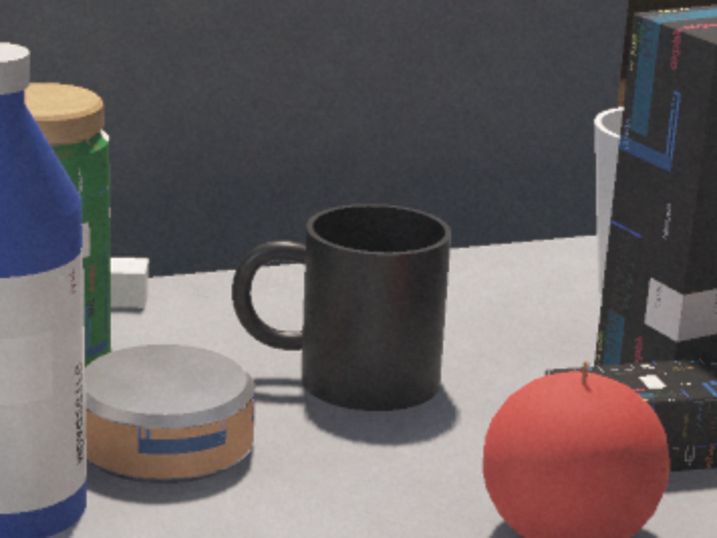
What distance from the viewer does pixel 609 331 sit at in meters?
0.92

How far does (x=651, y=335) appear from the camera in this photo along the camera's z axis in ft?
2.92

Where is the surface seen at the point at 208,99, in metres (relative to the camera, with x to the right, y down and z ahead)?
(-0.096, -0.108, 1.132)

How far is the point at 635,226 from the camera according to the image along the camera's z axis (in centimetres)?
88.8

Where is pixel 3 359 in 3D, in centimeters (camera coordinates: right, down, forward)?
(-14.3, 3.7, 70.8)

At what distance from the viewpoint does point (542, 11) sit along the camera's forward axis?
1.20 metres

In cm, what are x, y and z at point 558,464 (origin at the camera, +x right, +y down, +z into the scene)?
(8.2, 8.0, 71.8)

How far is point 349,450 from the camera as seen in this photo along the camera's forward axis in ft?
2.74

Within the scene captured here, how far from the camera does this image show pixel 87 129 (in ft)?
2.77

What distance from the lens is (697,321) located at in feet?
2.87

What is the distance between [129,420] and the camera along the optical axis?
782 millimetres

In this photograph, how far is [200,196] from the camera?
45.43 inches
